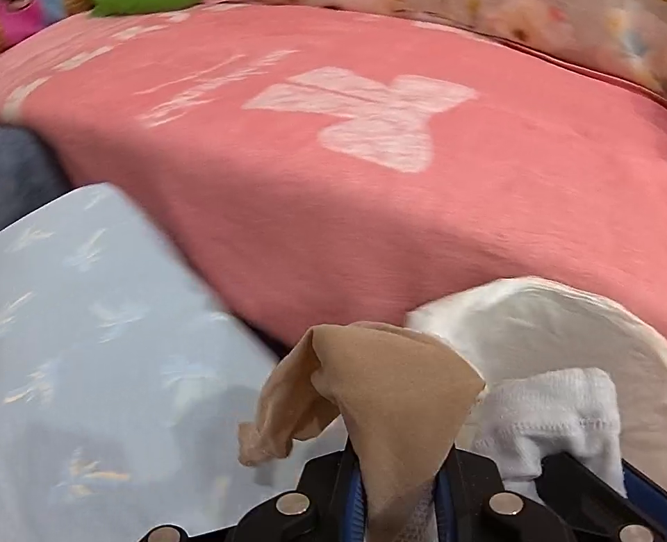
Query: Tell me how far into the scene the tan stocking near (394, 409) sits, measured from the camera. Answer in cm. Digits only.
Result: 8.9
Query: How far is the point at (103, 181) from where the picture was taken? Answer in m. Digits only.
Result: 0.509
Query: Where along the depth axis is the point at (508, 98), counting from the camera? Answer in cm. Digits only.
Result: 53.9
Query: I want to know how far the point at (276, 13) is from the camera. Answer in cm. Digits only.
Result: 81.4
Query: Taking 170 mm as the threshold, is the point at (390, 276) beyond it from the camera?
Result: Yes
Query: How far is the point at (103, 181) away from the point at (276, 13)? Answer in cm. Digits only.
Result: 56.2
